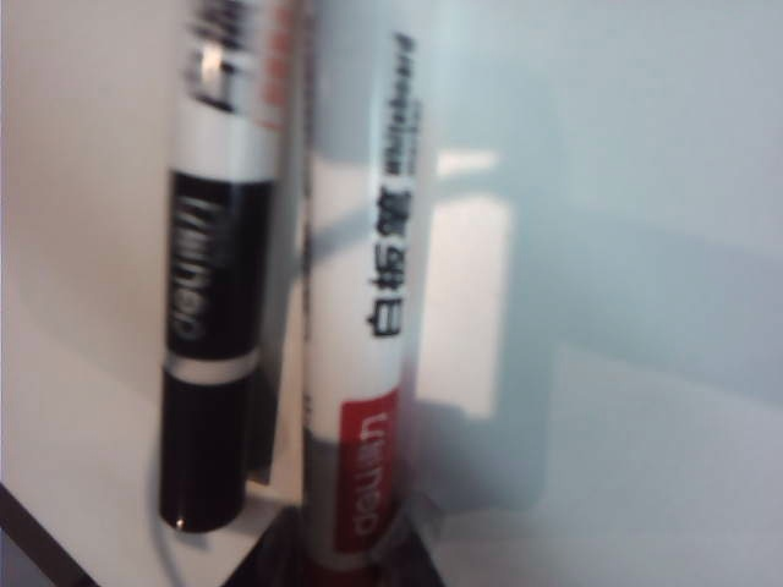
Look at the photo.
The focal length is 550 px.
Does reaching the black-capped marker at (218, 307) mean moving the hand left or right?
Left.
I want to know the distance between the gripper fingertips and the red-capped marker at (361, 318). (Unit: centimetres)
Roughly 4.0 cm.
Is the black-capped marker at (218, 307) higher or lower than the gripper's aim point in the wrist camera, and by what distance? (Unit: centimetres)
Up 3.8 cm.
Guess how far the black-capped marker at (218, 307) is from the lens. (Unit: centimetres)
Roughly 8.0 cm.
